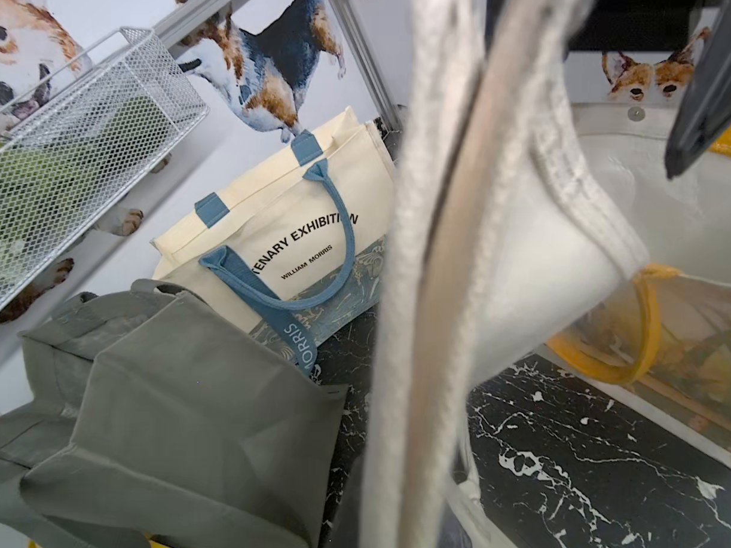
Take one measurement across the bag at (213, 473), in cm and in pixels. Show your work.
True span ≈ 31.8 cm
Opposite edges: (30, 386), (320, 525)
Apparent span = √((320 - 30)² + (525 - 386)²) = 322 px
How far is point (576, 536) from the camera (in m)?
0.37
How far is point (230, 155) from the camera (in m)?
0.72
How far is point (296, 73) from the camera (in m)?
0.81
